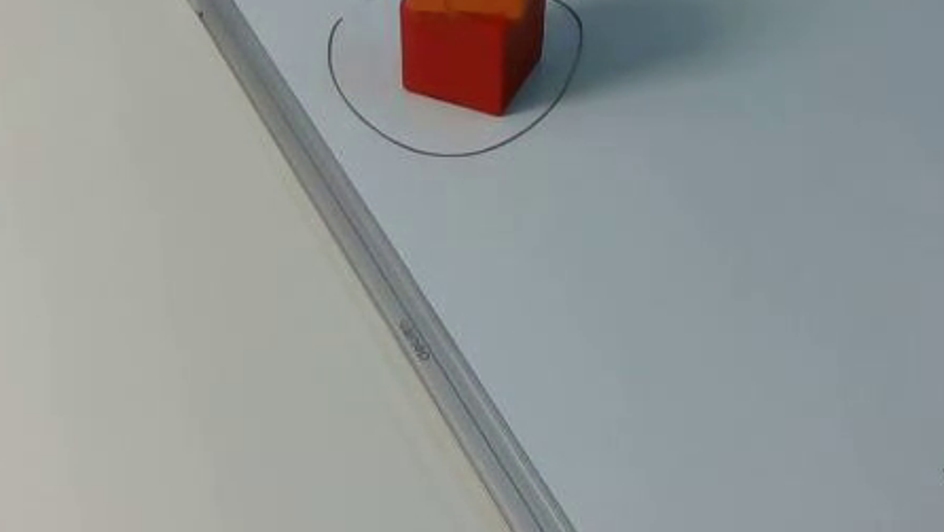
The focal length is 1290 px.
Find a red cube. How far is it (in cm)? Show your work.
Location: (468, 60)
Edge pixels: (403, 41), (540, 41)
Span in the image = 540 - 403 = 137 px
Physical span ~ 6.4 cm
Distance from the camera = focal length * physical span / span in the image = 1290 * 6.4 / 137 = 60.3 cm
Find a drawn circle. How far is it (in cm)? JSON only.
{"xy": [426, 126], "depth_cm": 59.2}
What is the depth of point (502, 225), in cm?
54.7
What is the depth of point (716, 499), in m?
0.453
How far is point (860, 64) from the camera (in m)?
0.605
